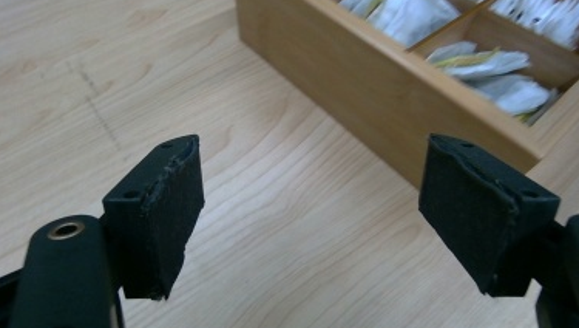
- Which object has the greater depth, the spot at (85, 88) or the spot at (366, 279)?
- the spot at (85, 88)
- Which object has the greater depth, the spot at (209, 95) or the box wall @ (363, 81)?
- the spot at (209, 95)
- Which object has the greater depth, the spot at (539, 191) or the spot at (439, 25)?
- the spot at (439, 25)
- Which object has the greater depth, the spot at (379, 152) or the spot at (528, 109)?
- the spot at (379, 152)
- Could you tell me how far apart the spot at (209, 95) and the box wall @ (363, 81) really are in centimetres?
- 12.0 centimetres
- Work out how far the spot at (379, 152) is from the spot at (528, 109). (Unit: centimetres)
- 8.5 centimetres
